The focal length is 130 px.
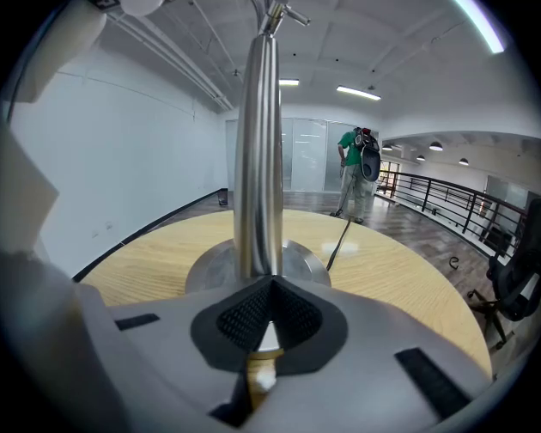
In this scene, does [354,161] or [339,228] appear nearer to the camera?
[339,228]

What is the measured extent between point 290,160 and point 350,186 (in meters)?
2.620

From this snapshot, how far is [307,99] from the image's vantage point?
3163 millimetres

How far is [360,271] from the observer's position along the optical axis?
0.158 meters

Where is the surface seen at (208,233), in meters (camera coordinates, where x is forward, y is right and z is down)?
(0.257, -0.131, 0.036)

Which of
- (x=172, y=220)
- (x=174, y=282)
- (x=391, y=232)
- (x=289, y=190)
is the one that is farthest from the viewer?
(x=289, y=190)

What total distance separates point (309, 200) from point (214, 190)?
2.957m

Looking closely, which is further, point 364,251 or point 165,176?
point 165,176

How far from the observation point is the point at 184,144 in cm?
235.3

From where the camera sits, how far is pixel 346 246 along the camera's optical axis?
22.3 cm

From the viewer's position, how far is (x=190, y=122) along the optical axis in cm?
236.9

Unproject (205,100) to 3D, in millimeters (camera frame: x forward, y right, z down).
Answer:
(2712, -1873, -3300)

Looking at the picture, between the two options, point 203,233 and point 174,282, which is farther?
point 203,233

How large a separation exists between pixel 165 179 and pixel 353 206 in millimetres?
3624

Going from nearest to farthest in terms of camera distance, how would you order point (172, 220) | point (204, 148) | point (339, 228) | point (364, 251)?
point (364, 251), point (339, 228), point (172, 220), point (204, 148)

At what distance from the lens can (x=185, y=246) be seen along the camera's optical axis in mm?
209

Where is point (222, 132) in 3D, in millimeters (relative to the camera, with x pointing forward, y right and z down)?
(3768, -1622, -2829)

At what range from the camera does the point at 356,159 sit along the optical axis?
1.622 m

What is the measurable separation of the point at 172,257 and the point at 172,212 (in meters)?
2.779

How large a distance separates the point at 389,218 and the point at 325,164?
2624 millimetres

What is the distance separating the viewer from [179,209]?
2.482 meters

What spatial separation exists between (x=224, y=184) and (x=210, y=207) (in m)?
1.927

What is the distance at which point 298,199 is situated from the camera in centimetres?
337.3
